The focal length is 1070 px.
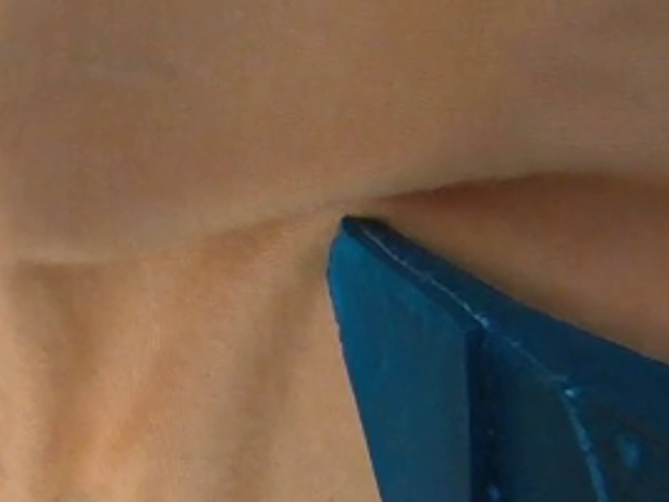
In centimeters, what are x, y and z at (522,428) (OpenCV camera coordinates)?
(1.5, 1.5, 10.1)

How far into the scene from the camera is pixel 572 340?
10.6 centimetres

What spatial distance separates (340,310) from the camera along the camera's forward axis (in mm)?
157

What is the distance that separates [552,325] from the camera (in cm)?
10.8

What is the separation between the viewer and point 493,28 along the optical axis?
13.4 cm

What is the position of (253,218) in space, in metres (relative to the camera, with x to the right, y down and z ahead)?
(-0.012, -0.005, 0.155)

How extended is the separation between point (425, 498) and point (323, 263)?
3.9 cm

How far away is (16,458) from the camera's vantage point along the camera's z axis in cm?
19.5

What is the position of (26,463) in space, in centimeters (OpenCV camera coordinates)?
(-5.6, 3.9, 19.4)

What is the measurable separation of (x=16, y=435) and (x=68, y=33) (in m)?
0.081

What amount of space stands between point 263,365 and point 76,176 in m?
0.041

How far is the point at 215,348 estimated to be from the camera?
0.555 feet

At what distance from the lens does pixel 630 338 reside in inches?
5.89

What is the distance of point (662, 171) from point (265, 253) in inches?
2.08

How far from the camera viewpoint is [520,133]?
139 millimetres

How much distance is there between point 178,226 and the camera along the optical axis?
160 millimetres

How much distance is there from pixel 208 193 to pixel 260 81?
0.020 metres

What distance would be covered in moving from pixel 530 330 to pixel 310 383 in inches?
2.59
